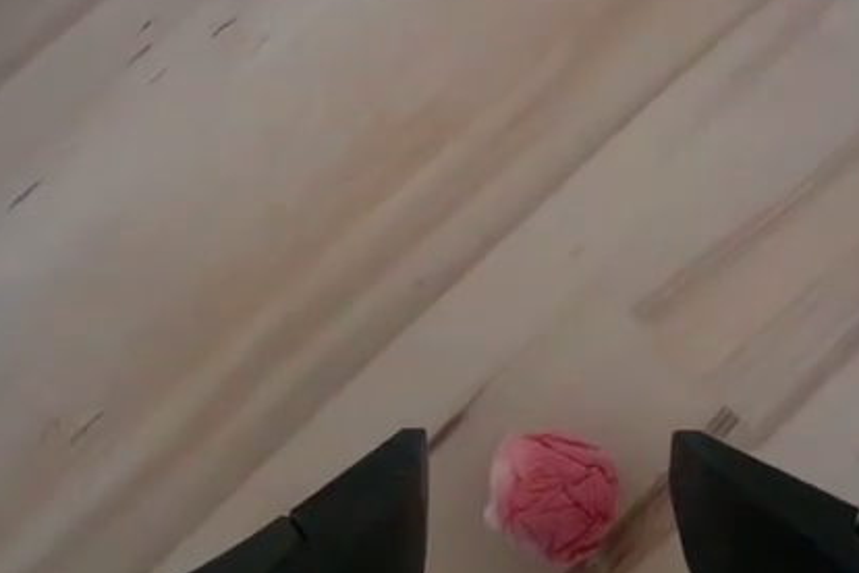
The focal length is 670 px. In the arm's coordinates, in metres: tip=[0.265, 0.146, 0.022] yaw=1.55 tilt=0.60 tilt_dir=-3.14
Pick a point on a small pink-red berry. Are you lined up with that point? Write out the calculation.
Small pink-red berry: at (552, 497)
Going straight down, the gripper lands at: (545, 474)
Gap right in the picture ≈ 0.002 m
Gap up in the picture ≈ -0.004 m
Picture right, in the arm's axes = (cos(yaw), sin(yaw)) = (cos(1.55), sin(1.55)) = (0.021, 1.000)
Picture up, in the arm's axes = (-sin(yaw), cos(yaw)) = (-1.000, 0.021)
Move = gap right × picture right + gap up × picture up = 0.002 × (0.021, 1.000) + (-0.004) × (-1.000, 0.021) = (0.004, 0.002) m
New position = tip + move = (0.265, 0.146) + (0.004, 0.002) = (0.269, 0.148) m
Distance to move = √(0.004² + 0.002²) = 0.004 m
Lined up (within 0.02 m)? 0.004 < 0.02, so yes
